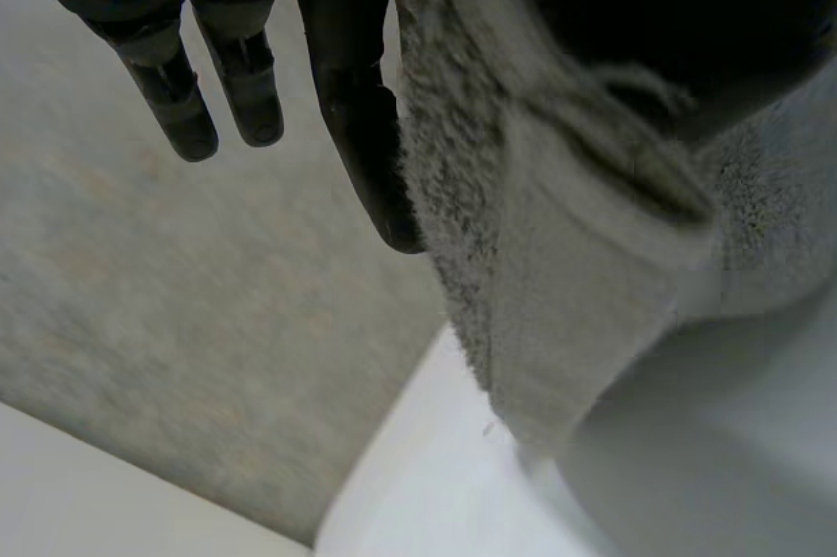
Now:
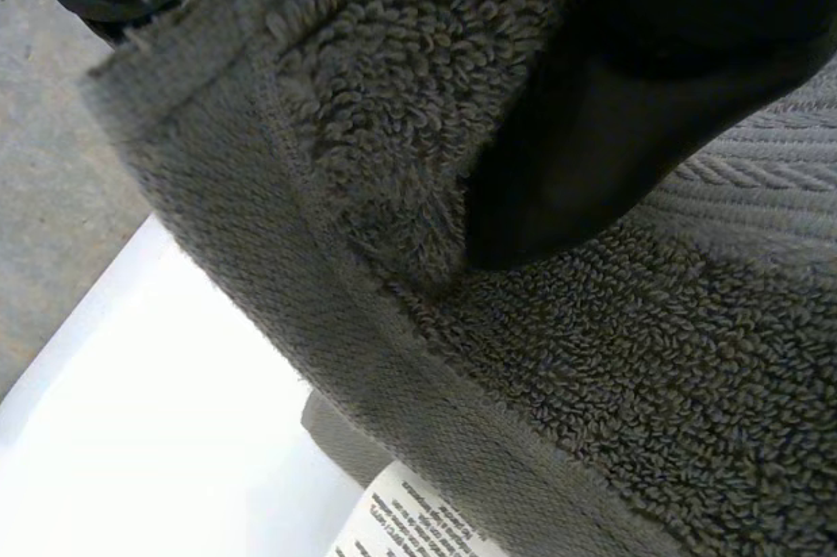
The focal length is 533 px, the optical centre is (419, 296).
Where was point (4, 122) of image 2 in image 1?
[325, 328]
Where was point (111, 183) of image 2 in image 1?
[387, 358]
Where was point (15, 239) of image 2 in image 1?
[330, 405]
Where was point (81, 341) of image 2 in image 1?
[381, 480]
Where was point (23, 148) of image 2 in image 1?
[335, 343]
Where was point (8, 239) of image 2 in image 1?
[327, 405]
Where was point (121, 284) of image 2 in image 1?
[403, 436]
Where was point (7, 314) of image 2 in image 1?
[325, 458]
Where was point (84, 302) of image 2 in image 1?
[373, 447]
